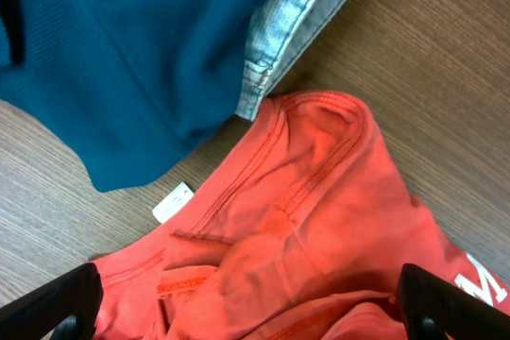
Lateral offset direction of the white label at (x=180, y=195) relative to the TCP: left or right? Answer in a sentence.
With the gripper as reference, the white label at (x=180, y=195) sits to the left.
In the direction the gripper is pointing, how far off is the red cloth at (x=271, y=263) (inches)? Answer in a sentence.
Along the tool axis, the red cloth at (x=271, y=263) sits beyond the tool tip by 3.7 in.
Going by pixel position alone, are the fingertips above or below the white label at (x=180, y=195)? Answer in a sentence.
In the image, the fingertips are below the white label at (x=180, y=195).
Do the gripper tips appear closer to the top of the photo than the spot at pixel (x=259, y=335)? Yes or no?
Yes.
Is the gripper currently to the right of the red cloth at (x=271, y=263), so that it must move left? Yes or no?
No
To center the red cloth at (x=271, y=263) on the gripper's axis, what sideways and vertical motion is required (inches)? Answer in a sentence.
To line the gripper up with the red cloth at (x=271, y=263) in its own frame, it should move 0.6 in right and 3.2 in down.
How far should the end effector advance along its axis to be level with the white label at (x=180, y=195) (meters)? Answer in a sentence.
For the fingertips to be even with the white label at (x=180, y=195), the arm must advance 0.123 m.
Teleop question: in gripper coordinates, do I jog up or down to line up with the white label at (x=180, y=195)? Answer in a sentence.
To aim directly at the white label at (x=180, y=195), the end effector must shift, in its own frame, down.
